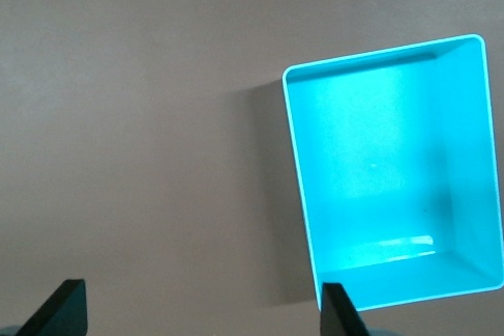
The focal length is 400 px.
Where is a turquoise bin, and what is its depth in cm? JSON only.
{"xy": [391, 124], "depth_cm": 57.1}
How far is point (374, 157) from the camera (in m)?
0.578
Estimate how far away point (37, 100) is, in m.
0.577
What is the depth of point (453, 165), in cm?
57.0
